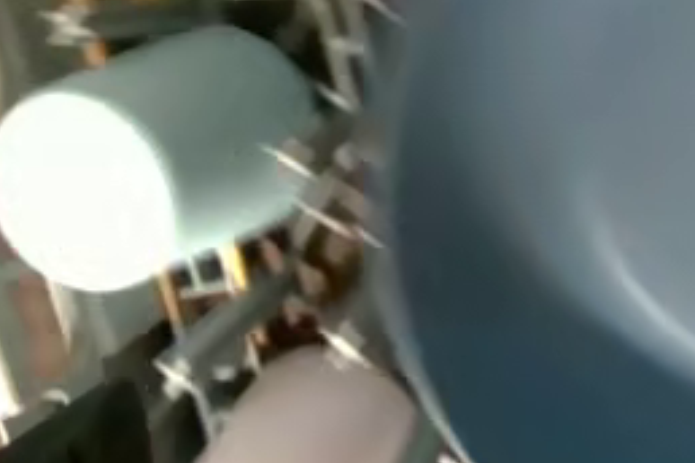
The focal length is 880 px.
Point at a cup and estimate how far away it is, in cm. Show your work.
Pixel: (136, 179)
Opposite edges: (113, 60), (194, 253)
Size in the image = sqrt((194 - 113)^2 + (253 - 60)^2) = 209 px
True size: about 5.9 cm
Distance from the camera = focal length * true size / size in the image = 880 * 5.9 / 209 = 24.8 cm
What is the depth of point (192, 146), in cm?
24.0
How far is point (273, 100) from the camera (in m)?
0.281
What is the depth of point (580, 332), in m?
0.229
